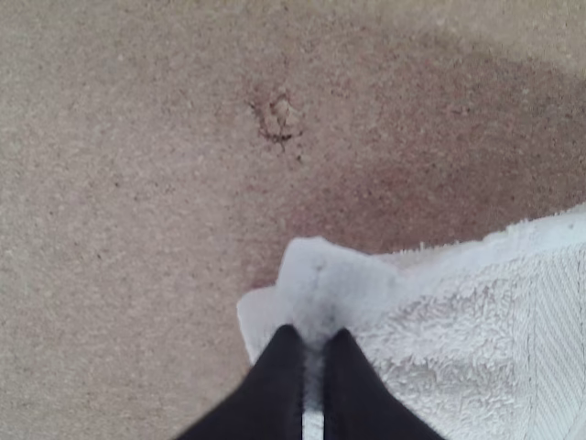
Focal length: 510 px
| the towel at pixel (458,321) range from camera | 14.4 centimetres |
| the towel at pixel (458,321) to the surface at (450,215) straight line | 3.2 centimetres |
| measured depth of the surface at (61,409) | 14.3 centimetres |
